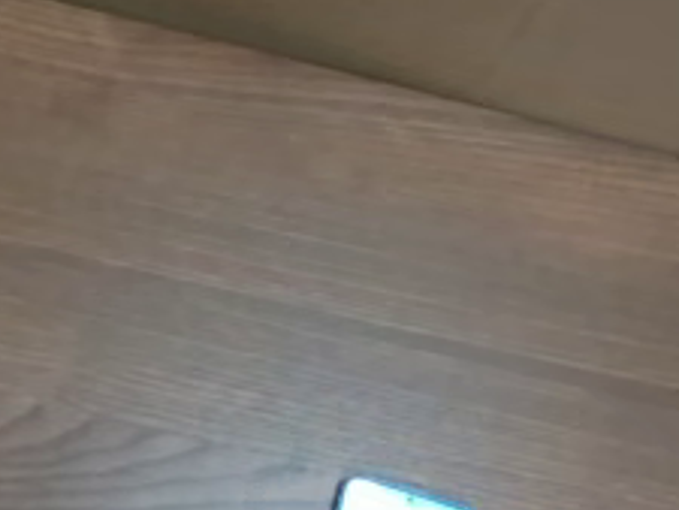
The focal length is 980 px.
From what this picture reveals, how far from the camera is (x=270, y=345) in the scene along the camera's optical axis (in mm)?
557

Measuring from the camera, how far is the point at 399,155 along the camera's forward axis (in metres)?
0.631

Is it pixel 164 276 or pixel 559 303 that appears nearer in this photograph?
pixel 164 276

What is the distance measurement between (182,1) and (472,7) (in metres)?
0.173

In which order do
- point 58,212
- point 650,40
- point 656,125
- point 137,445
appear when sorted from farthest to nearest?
point 656,125 → point 650,40 → point 58,212 → point 137,445

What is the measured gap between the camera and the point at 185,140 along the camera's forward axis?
595 millimetres

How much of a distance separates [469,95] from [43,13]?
272 mm

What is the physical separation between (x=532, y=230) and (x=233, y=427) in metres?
0.229

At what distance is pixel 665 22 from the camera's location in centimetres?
57.8

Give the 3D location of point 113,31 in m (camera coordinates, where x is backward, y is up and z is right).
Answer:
(-0.612, 0.138, -0.142)

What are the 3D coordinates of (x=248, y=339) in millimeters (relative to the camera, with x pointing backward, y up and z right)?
(-555, -48, -53)

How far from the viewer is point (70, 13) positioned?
0.609 meters

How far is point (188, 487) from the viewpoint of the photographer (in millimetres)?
512

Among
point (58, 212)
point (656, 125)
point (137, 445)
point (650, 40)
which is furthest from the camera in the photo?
point (656, 125)

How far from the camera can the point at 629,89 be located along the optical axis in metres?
0.630

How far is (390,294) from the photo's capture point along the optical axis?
59.0 centimetres

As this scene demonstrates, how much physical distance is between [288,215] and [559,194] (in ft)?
0.582

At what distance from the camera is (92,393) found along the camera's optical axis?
1.700ft

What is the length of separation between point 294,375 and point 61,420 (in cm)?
13.2

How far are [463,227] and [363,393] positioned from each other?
12.8cm

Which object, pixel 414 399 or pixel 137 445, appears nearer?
pixel 137 445

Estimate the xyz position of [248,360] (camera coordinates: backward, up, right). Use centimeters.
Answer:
(-55.0, -6.0, -5.2)

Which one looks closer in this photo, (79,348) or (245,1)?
(79,348)
